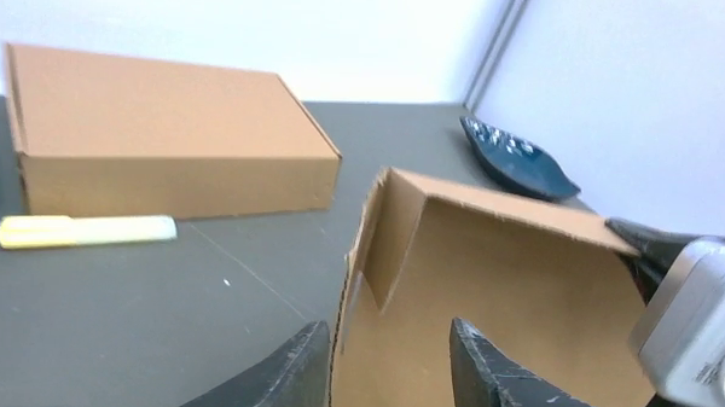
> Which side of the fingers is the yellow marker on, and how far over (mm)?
266 mm left
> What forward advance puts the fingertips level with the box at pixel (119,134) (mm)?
243 mm
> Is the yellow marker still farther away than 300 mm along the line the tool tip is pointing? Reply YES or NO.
NO
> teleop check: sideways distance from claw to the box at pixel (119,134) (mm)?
217 mm left
